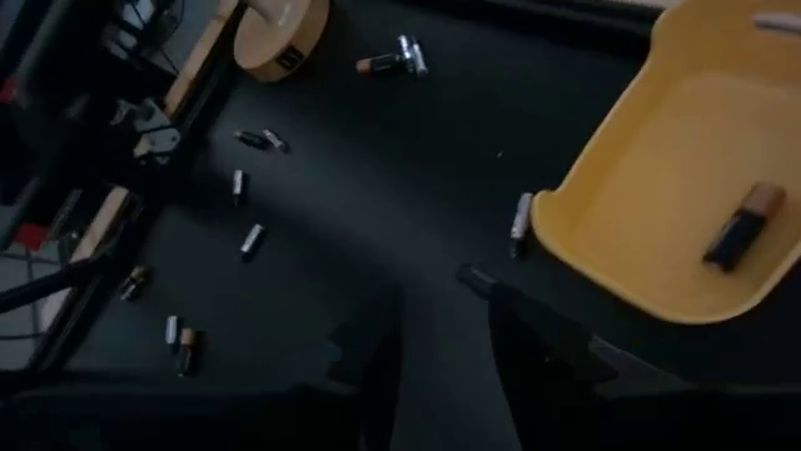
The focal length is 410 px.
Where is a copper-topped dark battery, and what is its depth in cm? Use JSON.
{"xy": [764, 201], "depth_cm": 20.3}
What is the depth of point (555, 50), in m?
0.305
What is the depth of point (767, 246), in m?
0.197
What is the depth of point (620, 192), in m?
0.247
